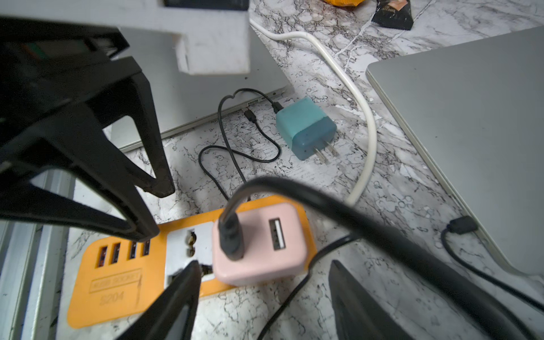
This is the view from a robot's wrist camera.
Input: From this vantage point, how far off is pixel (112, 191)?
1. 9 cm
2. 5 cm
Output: 1.
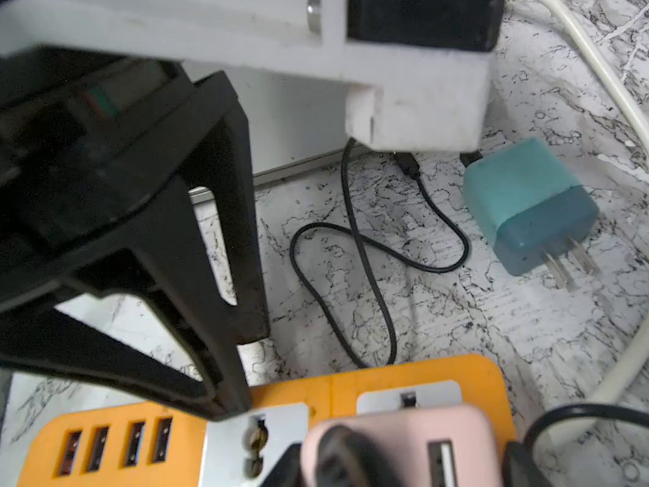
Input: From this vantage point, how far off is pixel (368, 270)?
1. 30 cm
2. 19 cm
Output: 2.
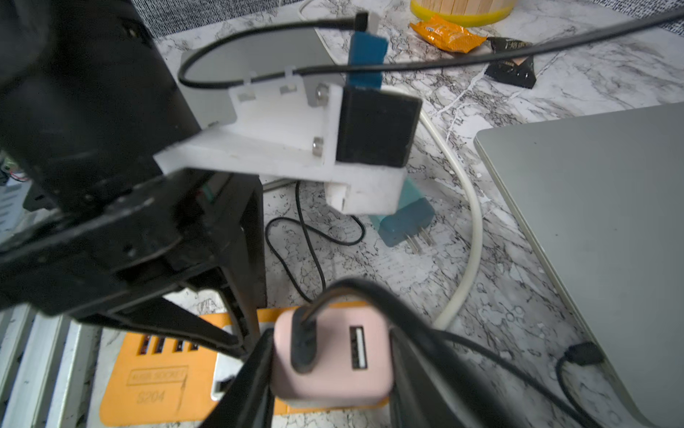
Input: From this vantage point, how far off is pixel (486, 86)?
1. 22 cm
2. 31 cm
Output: 2.
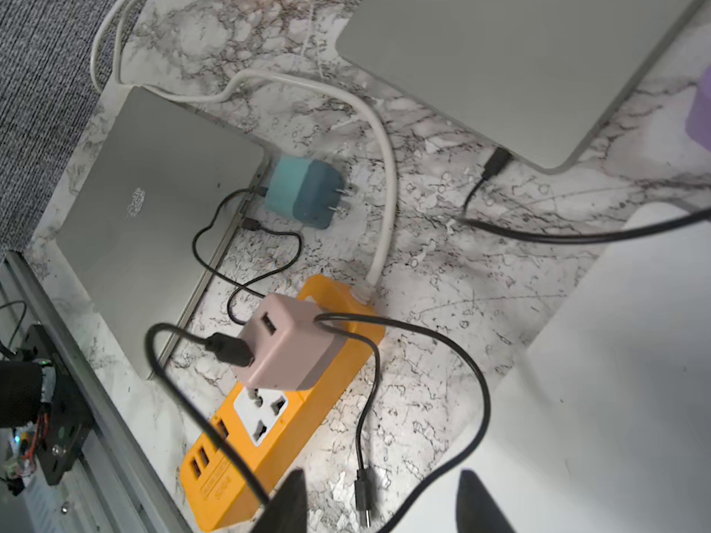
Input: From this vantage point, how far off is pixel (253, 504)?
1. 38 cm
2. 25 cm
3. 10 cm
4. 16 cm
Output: 2.
